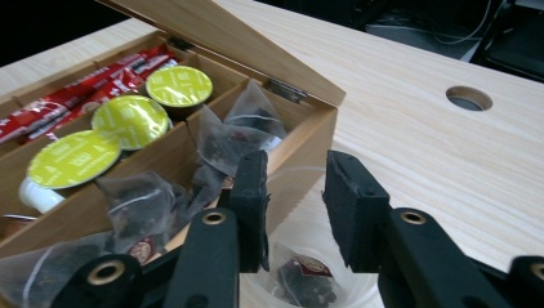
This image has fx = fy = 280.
Q1. What's the distance to pixel column 534, row 130 from the camera position?
A1. 297 mm

Q2. Give the 3D distance separating pixel column 97, row 138 and pixel column 534, row 130.
A2. 412 mm

Q3. the depth at pixel column 232, row 202?
A3. 76 mm

Q4. Roughly how far is pixel column 378, row 175 from pixel column 365, row 16 in the actual scene?
A4. 1787 mm

Q5. What's the depth of pixel column 195, row 241 in this frame?
A5. 61 mm

